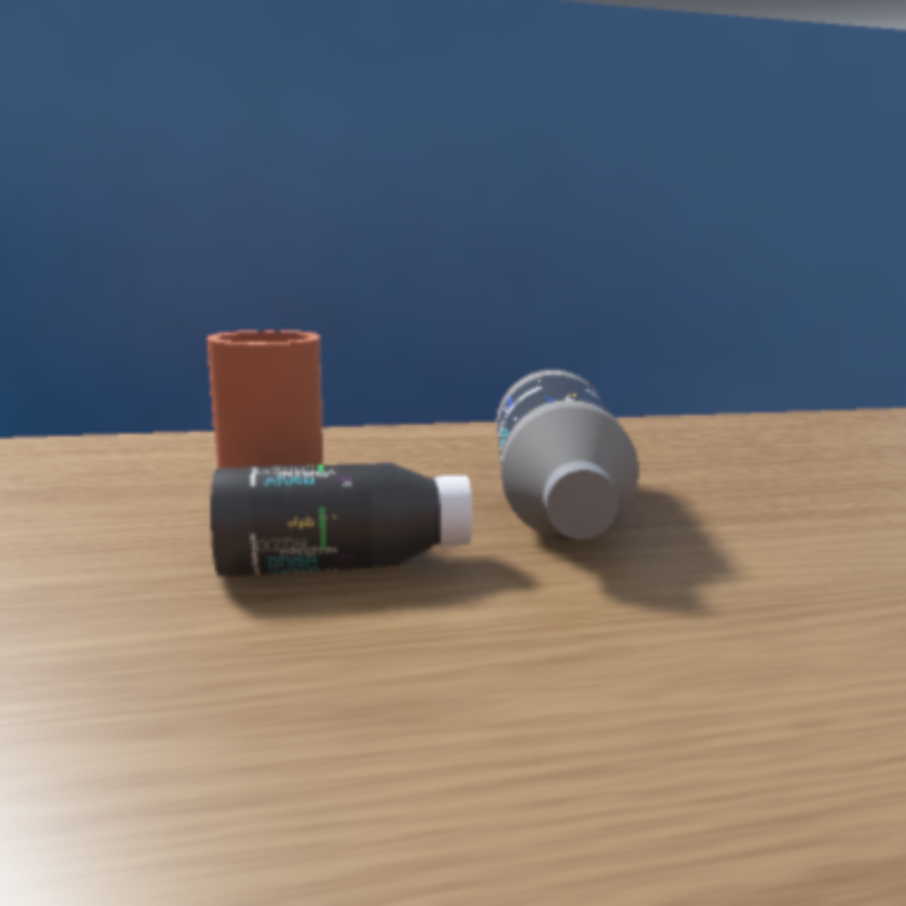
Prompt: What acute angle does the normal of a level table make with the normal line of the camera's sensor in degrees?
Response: 75

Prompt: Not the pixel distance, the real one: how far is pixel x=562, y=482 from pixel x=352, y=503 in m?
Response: 0.085

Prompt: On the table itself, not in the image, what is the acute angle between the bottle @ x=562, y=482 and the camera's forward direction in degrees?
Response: 2

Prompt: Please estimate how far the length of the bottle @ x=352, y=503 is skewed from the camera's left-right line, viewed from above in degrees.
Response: 8

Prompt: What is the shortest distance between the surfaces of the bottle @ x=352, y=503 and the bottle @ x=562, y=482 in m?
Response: 0.021

